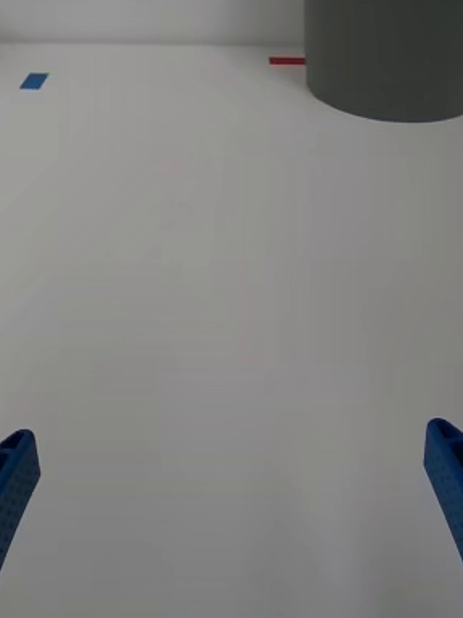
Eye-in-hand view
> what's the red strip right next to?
The dark grey rounded object.
> How far back from the lens is the spot at <258, 581> (cm)?
Looking through the camera, the spot at <258, 581> is about 23 cm away.
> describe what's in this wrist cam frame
Two blue gripper fingers over a mostly empty white surface, with a dark grey rounded object and a red strip at the top right and a small blue patch at the top left.
> Which object, the spot at <281, 12> or the spot at <175, 123>, has more distance to the camera?
Comparing how far the spot at <281, 12> and the spot at <175, 123> are from the camera, the farther is the spot at <281, 12>.
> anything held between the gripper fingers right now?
No, nothing.
> So which is further, the spot at <163, 605> or the table at <173, 276>?
For the spot at <163, 605> versus the table at <173, 276>, the deeper object is the table at <173, 276>.
> Can you tell how far the spot at <205, 234> is from the camera (cm)?
The camera is separated from the spot at <205, 234> by 39 cm.
